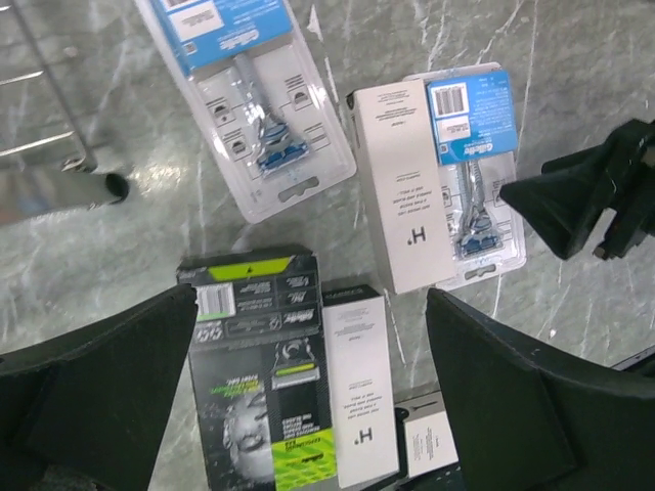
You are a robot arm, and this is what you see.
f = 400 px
does the camera sit more than 53 mm from point x=53, y=448
Answer yes or no. Answer: Yes.
Tell me whether point x=524, y=257 is closer to the camera than point x=602, y=186. Answer yes or no. Answer: No.
Which would the camera see as farther away: point x=293, y=23 or point x=523, y=84? Answer in a sentence. Answer: That would be point x=523, y=84.
What is the direct line distance between point x=451, y=135 and point x=602, y=186? Tell me briefly. Answer: roughly 130 mm
In this picture, how far from the camera is point x=451, y=135? Tell me briefly. Answer: About 338 mm.
Less than 100 mm between the lens and point x=180, y=74? Answer yes or no. Answer: No.
So how far is point x=293, y=23 from point x=524, y=257? Tell me briefly. Answer: Somewhere around 307 mm.
